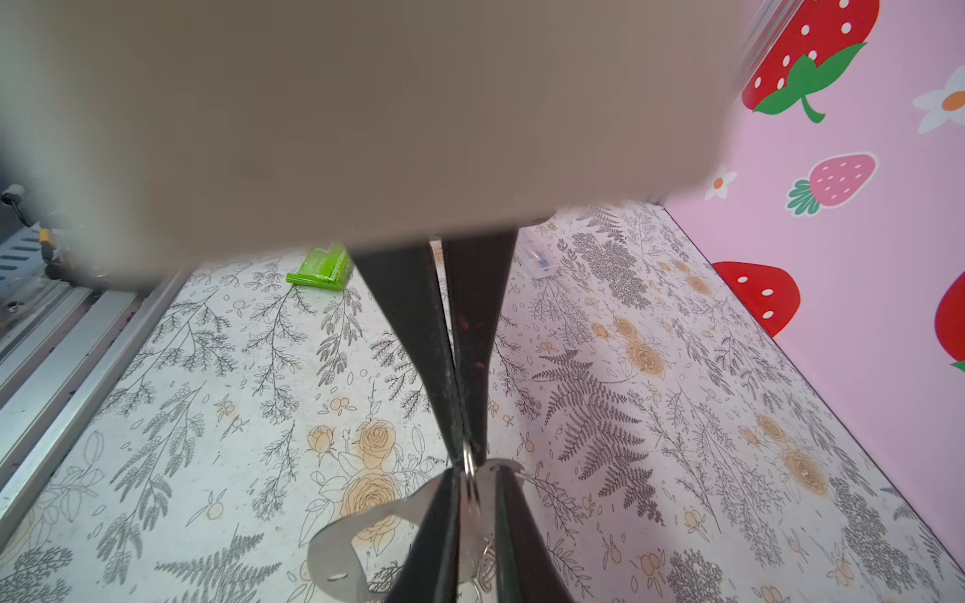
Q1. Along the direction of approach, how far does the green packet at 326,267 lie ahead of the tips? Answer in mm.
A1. Roughly 256mm.

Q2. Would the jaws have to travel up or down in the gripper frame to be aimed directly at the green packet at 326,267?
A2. Down.

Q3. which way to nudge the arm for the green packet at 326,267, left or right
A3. Left.

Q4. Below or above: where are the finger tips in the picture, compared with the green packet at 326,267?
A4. Below.

